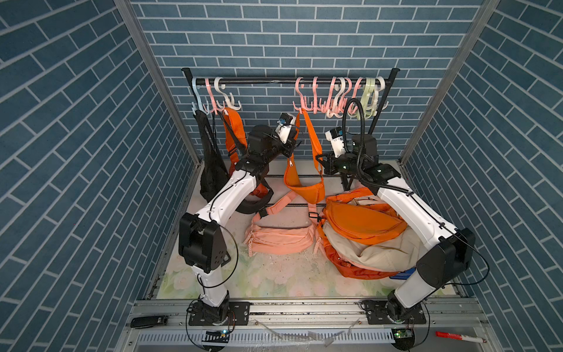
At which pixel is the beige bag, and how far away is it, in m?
(400, 253), 0.689 m
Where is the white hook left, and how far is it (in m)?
(227, 103), 0.728 m
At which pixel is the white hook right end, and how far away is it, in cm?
(380, 83), 65.5 cm
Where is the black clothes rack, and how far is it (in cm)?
(191, 80), 63.8 cm
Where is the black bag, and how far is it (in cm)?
(216, 170), 87.5 cm
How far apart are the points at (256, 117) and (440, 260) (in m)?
0.910
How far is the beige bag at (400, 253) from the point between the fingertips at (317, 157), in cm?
41.7
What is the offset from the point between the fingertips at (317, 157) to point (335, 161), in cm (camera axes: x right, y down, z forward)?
5.0, 2.1, -8.7
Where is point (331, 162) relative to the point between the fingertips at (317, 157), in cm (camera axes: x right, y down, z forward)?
3.5, 2.4, -9.8
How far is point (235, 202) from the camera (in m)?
0.551
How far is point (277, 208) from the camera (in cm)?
99.4
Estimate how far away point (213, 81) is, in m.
0.647
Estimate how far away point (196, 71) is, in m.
0.887
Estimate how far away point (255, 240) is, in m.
0.869
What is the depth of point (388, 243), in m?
0.762
